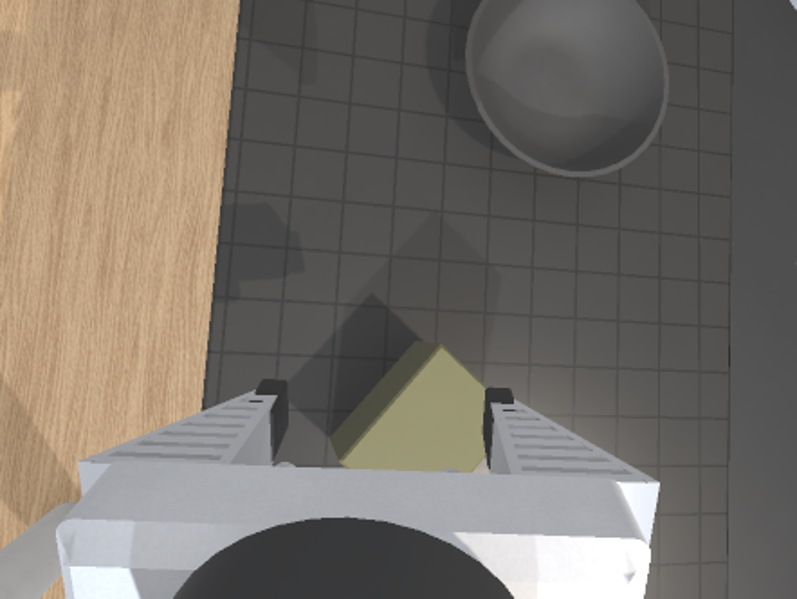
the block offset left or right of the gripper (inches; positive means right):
0.3
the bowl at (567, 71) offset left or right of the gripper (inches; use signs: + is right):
3.6
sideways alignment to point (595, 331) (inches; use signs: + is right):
4.2
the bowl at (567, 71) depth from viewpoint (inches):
13.6
